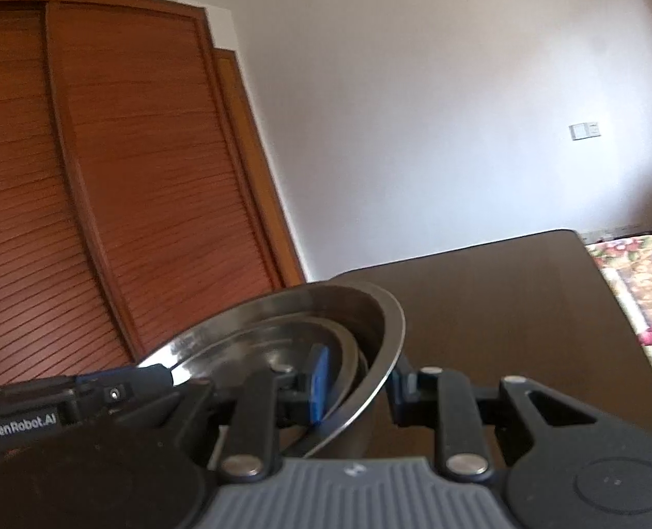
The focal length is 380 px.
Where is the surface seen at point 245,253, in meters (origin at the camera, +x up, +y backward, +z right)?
(0.041, -1.353, -0.293)

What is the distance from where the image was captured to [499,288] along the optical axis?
1.311 feet

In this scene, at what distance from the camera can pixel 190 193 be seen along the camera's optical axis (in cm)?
116.7

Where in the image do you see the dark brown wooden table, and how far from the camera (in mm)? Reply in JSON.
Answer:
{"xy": [510, 307], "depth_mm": 348}

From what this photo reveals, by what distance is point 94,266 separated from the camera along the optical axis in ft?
2.784

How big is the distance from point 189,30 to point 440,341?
1.452 metres

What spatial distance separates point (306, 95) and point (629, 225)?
195.5 centimetres

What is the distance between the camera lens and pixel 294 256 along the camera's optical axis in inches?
93.33

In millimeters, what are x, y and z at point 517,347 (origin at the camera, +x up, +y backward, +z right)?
(-70, -280, 157)

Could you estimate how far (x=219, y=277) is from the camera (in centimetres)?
122.7

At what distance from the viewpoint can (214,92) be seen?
129.6 cm

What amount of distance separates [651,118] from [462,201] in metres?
1.154

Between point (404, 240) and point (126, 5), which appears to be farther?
point (404, 240)

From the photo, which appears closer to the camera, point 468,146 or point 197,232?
point 197,232

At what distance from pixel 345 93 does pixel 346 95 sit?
17 millimetres

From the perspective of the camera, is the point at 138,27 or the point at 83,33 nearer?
the point at 83,33

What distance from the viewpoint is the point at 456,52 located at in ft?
5.356

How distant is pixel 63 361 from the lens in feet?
2.409
